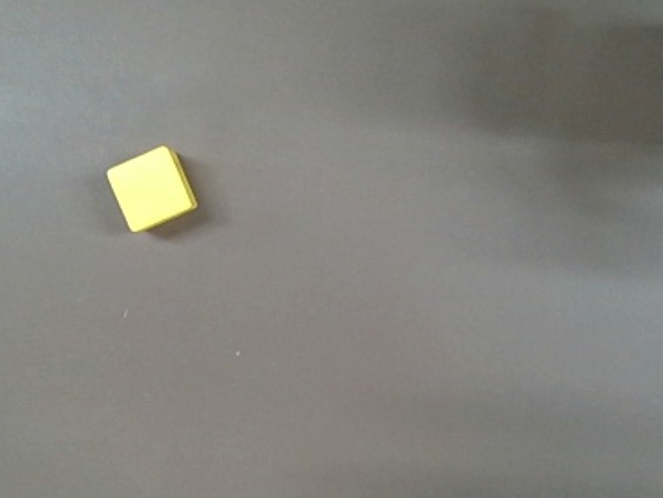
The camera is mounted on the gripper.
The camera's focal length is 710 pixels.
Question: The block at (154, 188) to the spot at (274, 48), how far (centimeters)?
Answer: 14.9 centimeters

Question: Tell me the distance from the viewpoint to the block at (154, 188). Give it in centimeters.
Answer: 51.0 centimeters

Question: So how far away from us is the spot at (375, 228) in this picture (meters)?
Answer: 0.577 meters

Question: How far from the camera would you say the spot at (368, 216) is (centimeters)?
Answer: 57.6 centimeters

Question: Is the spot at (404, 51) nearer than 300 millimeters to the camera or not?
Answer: no

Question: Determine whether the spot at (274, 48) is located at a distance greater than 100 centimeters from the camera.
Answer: no

